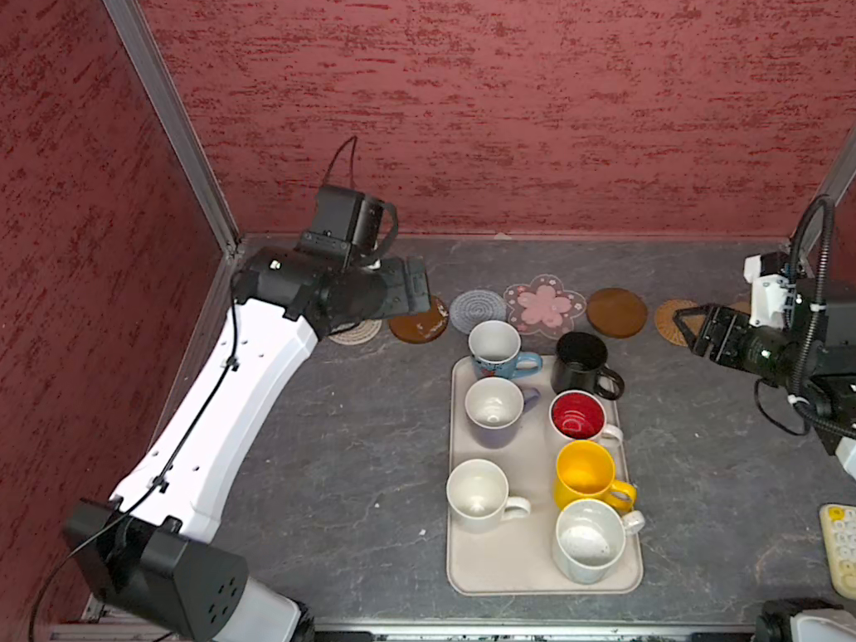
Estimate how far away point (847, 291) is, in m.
0.598
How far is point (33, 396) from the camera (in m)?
0.747
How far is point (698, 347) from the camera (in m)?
0.718
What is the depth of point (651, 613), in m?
0.803
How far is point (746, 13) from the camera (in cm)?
90.3
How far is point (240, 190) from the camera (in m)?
1.188
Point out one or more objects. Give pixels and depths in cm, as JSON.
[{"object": "grey round coaster", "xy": [469, 308], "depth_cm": 111.6}, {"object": "brown wooden coaster", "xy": [617, 313], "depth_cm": 111.5}, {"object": "blue floral mug", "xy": [494, 344], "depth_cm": 99.6}, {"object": "pink flower coaster", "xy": [543, 307], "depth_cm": 112.7}, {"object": "red interior mug", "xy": [576, 415], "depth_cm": 94.9}, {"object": "beige serving tray", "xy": [542, 508], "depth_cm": 88.2}]
